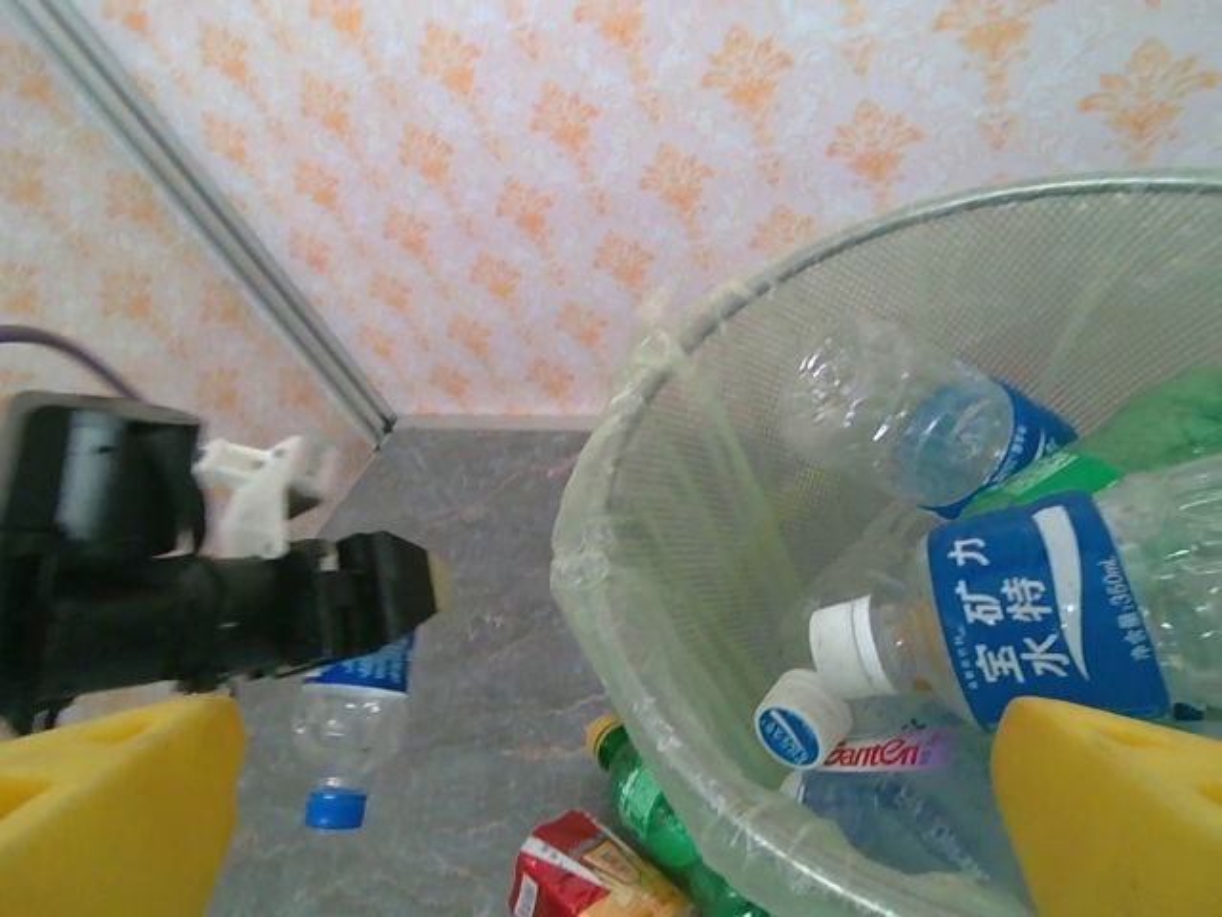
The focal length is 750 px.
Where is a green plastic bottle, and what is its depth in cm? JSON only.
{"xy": [642, 807], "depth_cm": 40.9}
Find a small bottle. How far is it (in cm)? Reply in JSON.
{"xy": [884, 409], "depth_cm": 28.8}
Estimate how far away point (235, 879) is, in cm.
54.3
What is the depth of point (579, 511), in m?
0.249
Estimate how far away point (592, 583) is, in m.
0.224
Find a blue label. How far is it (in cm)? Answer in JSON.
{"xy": [1033, 591], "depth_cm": 19.3}
